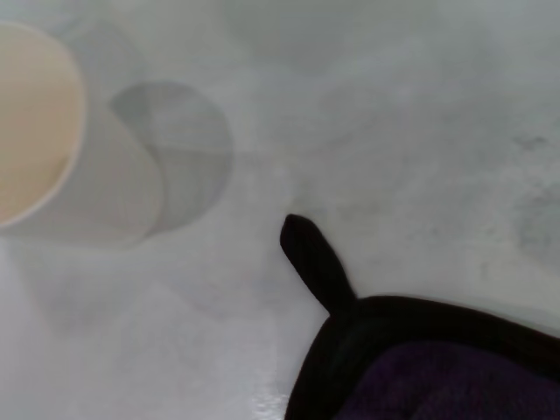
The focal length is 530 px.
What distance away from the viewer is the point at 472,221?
29.4 centimetres

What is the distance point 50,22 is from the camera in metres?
0.363

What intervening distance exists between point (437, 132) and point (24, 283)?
0.866ft

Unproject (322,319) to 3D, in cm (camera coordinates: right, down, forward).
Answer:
(2.0, 6.0, 29.4)

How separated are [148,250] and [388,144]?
0.157m

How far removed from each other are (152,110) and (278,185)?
9.7 cm

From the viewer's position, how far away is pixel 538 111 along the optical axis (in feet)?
0.988

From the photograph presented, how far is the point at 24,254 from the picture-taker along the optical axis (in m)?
0.332

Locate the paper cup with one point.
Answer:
(52, 148)

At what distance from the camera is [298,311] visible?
300 millimetres

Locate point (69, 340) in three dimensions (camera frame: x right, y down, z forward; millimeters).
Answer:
(-128, 77, 317)

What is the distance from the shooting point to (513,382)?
0.876 feet

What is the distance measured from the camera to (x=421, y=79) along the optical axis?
315 millimetres

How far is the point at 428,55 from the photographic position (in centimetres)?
31.8

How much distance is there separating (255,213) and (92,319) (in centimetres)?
11.6
